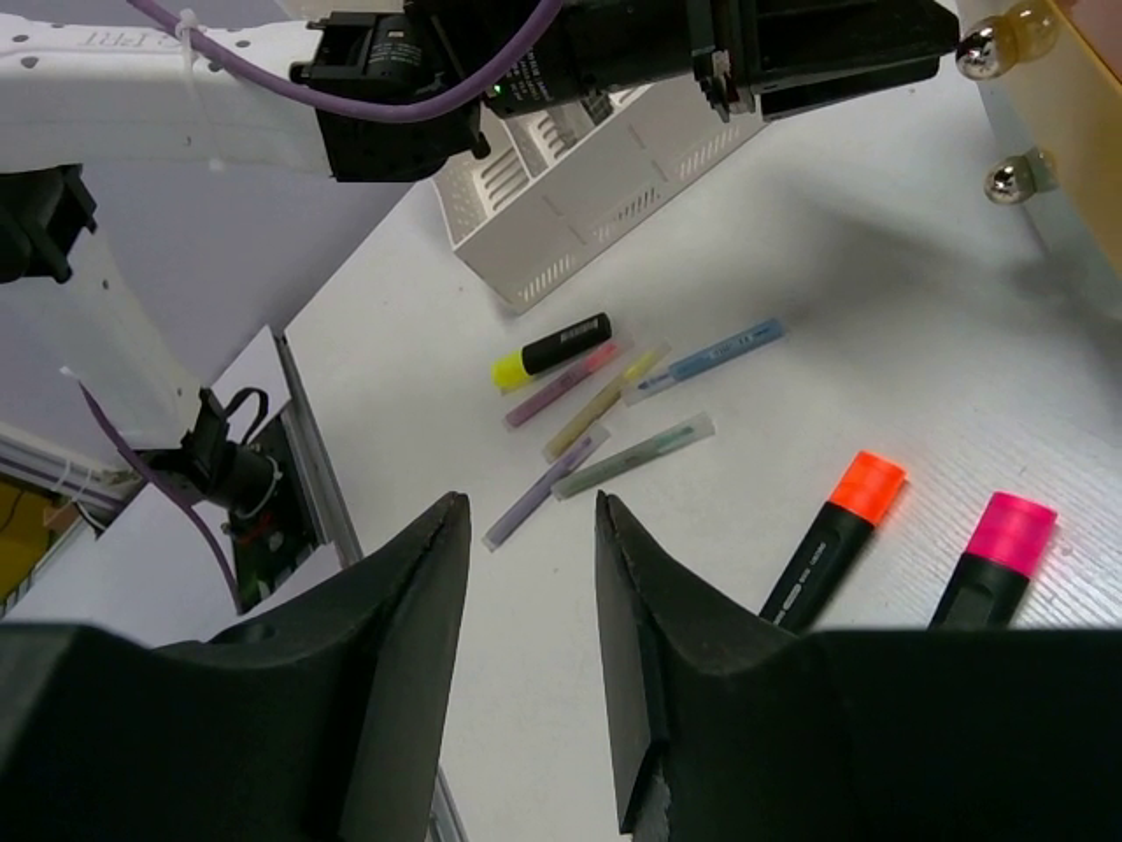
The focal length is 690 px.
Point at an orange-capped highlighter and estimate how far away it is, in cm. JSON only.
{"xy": [859, 504], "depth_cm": 34.1}
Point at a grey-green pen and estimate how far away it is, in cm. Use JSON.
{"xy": [698, 428], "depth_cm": 43.2}
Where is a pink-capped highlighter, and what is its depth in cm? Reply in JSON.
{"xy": [1000, 562], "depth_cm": 29.3}
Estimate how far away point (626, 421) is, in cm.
47.3
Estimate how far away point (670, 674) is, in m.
0.061
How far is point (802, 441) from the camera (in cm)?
39.1
